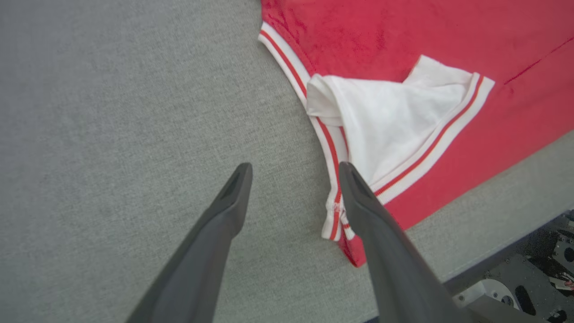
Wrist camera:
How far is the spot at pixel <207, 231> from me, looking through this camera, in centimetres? 7.0cm.
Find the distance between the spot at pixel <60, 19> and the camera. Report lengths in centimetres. 17.1cm.
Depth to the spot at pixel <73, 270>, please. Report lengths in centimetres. 14.4cm.
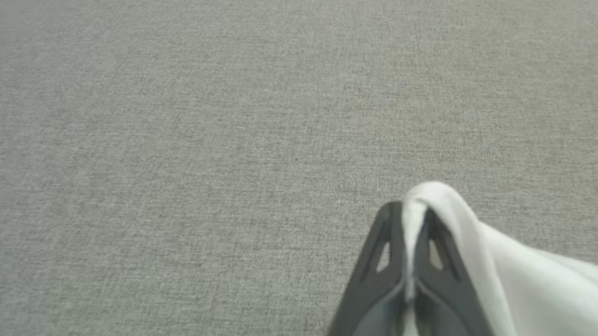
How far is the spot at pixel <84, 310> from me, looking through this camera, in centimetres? 17.2cm.
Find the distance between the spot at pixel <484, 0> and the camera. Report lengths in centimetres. 31.1cm.
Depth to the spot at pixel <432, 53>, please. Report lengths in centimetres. 25.6cm.
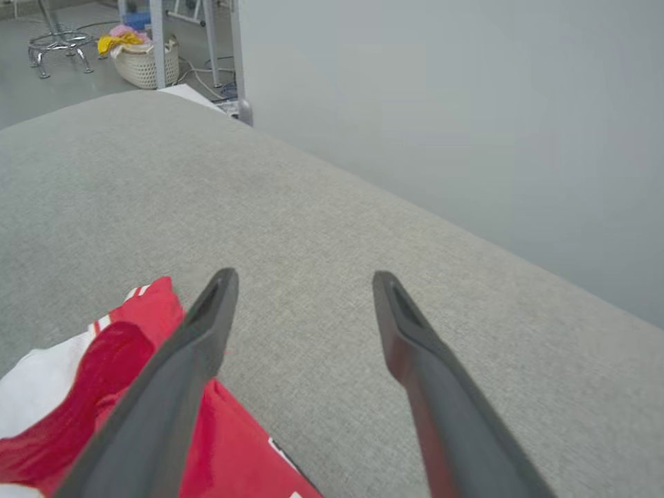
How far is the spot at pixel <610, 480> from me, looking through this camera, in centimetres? 21.4cm.
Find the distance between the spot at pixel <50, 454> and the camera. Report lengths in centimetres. 14.8cm.
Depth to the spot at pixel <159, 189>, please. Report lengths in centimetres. 34.7cm.
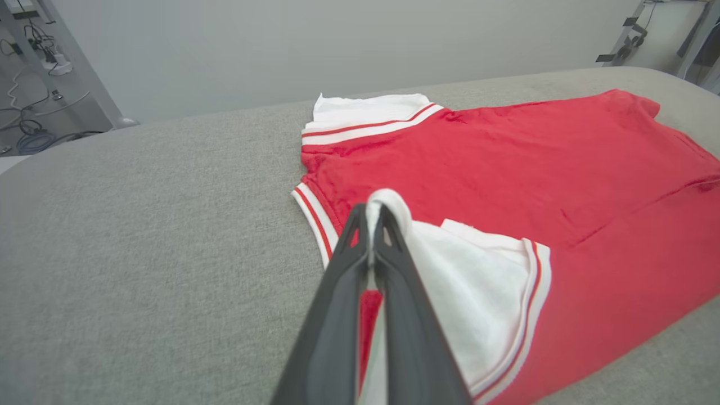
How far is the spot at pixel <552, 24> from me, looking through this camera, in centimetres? 60.4cm.
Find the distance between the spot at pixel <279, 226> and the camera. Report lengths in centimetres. 20.8cm.
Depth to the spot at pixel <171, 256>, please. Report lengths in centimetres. 19.1cm.
